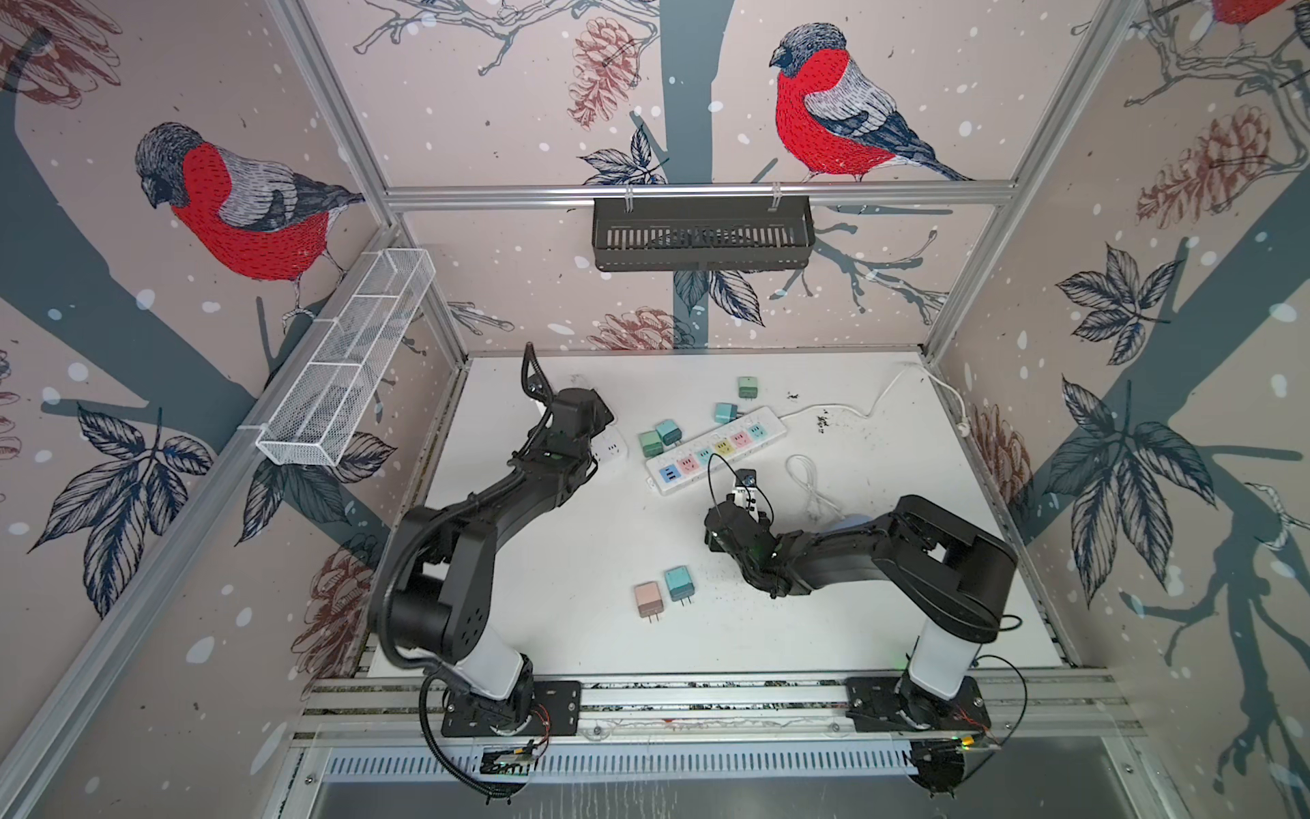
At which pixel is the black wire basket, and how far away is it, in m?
(669, 234), 1.078 m
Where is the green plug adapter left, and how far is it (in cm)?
(651, 445), 104.4 cm
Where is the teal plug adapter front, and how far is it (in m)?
(680, 585), 0.845 m
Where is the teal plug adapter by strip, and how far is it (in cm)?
(724, 413), 109.0 cm
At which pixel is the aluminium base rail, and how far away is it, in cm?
(614, 720), 74.2 cm
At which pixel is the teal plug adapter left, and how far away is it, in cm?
(670, 434), 105.3 cm
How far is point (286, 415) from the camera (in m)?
0.680
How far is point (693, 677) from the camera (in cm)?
78.2
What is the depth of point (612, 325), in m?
1.226
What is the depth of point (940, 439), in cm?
107.0
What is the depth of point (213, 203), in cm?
62.8
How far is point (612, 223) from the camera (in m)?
0.957
